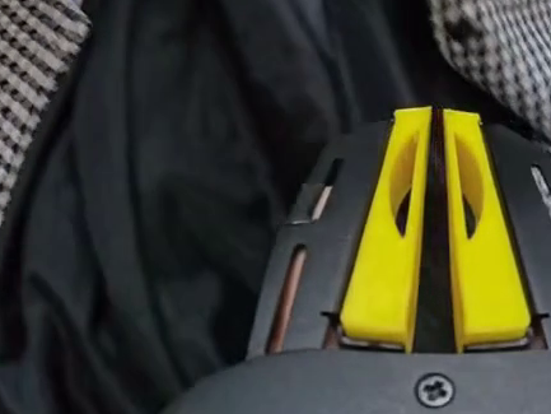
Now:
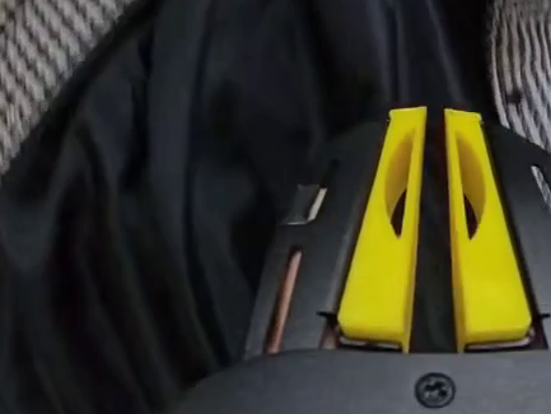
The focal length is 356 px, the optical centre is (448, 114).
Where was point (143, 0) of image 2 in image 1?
[58, 92]
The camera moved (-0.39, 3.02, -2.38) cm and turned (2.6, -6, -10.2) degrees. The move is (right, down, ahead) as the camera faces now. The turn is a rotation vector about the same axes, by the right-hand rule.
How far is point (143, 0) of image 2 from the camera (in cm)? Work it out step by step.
Same point in image 1: (58, 92)
Lens distortion: too large to triangulate
Depth by eye ≈ 17.6 cm
